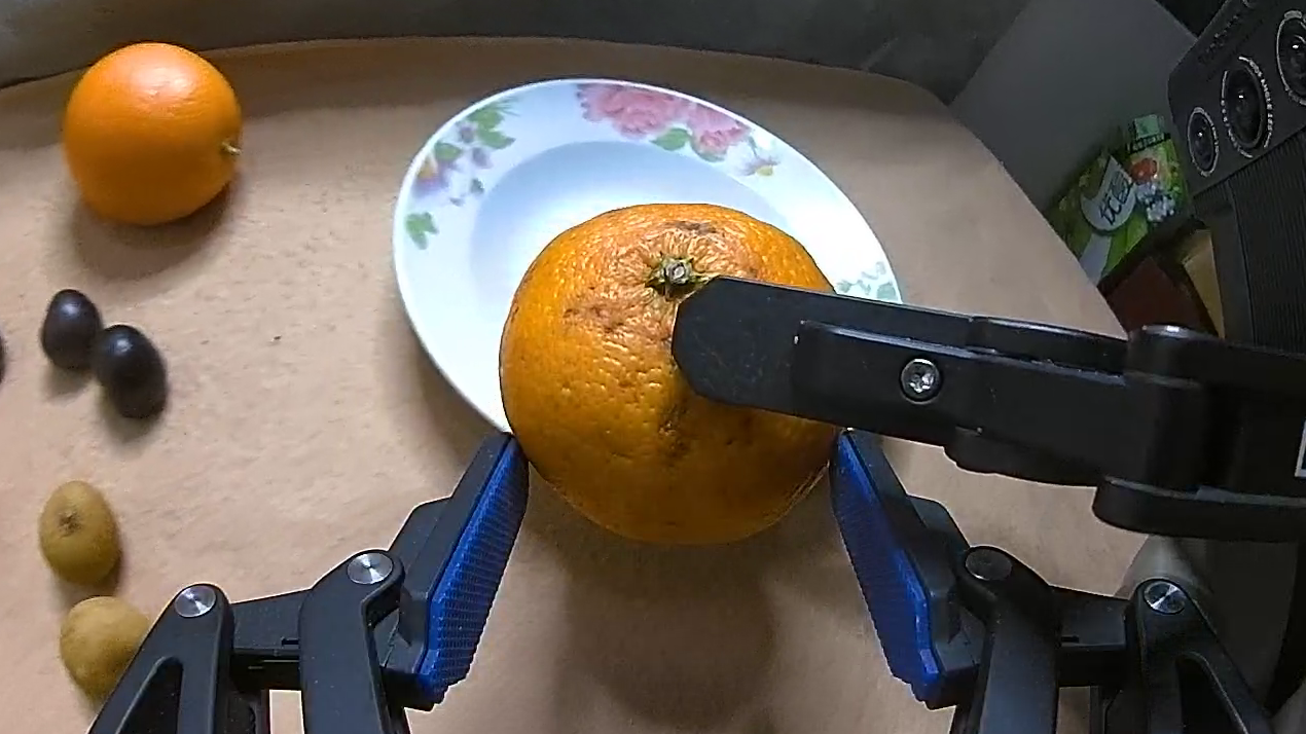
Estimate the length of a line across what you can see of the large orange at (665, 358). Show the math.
True span ≈ 6.4 cm
Edges: (658, 204), (674, 542)
Span in the image = √((674 − 658)² + (542 − 204)²) = 338 px
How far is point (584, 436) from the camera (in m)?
0.10
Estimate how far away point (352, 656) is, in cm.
5.4
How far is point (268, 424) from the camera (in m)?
0.15
